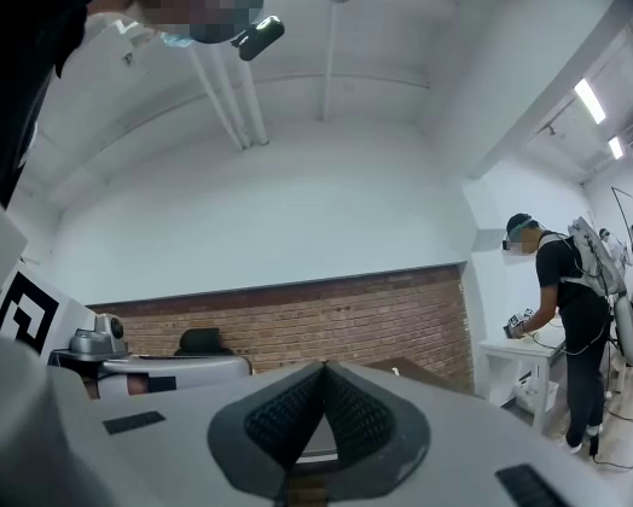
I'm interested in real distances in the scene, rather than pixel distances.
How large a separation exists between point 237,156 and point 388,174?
1392mm

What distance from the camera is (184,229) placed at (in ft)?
4.419

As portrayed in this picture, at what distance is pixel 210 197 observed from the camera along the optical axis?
4.706 ft

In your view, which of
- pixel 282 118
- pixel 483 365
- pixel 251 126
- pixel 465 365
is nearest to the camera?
pixel 483 365

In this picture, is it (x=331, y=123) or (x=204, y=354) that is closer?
(x=204, y=354)

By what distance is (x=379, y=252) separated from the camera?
4.203 feet

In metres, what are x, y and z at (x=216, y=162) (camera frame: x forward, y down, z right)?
(1.559, -0.880, -0.947)

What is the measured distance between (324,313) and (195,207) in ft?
4.559

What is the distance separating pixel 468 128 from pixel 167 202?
2721 mm

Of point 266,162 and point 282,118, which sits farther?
point 282,118

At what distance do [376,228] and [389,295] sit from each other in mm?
520

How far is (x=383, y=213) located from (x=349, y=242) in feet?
1.254

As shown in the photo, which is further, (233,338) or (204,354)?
(233,338)

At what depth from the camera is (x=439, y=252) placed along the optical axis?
1.284 metres

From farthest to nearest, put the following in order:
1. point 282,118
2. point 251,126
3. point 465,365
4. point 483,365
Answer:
point 282,118, point 251,126, point 465,365, point 483,365

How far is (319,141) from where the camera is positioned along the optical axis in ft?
5.311

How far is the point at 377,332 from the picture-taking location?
4.033 feet

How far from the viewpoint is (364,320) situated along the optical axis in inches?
49.62

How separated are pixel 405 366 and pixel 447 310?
25.80 inches

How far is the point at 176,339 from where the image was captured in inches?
47.38

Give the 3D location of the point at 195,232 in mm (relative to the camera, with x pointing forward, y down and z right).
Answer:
(1338, -184, -978)

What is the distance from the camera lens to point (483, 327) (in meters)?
1.061

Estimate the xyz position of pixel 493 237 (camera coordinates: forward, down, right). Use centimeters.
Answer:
(117.0, -17.2, 148.3)
